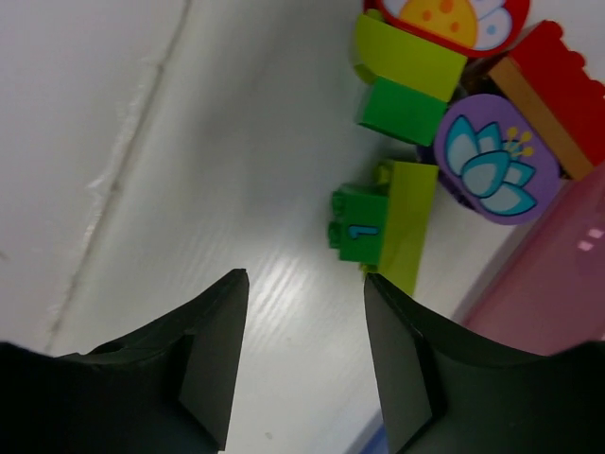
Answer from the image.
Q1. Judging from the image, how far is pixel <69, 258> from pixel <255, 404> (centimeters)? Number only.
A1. 13.6

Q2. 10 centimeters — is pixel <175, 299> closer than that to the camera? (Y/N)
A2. N

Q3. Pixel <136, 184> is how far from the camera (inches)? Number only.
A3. 7.5

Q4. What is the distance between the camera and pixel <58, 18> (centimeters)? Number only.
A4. 16.8

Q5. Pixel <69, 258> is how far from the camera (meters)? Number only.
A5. 0.198

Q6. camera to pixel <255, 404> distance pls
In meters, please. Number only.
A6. 0.227

